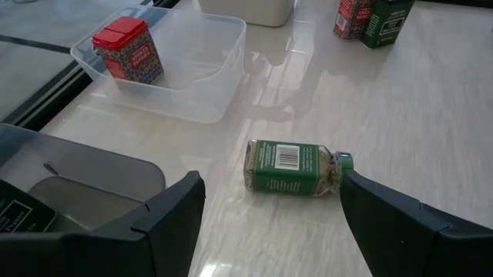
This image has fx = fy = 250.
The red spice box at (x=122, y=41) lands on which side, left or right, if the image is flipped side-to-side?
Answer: right
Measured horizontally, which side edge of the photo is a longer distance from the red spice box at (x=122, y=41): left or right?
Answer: right
